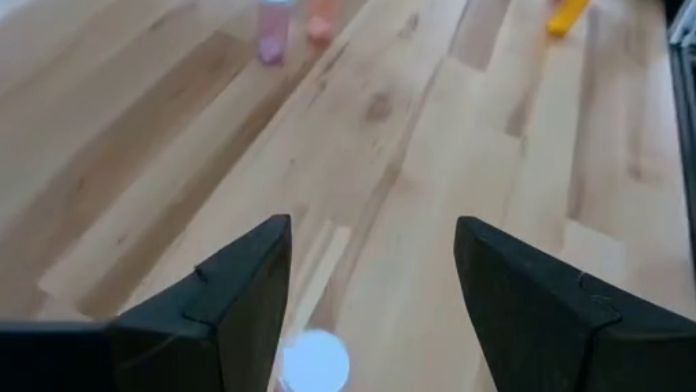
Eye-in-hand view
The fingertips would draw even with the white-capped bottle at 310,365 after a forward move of 3.4 centimeters.
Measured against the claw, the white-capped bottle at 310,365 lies left.
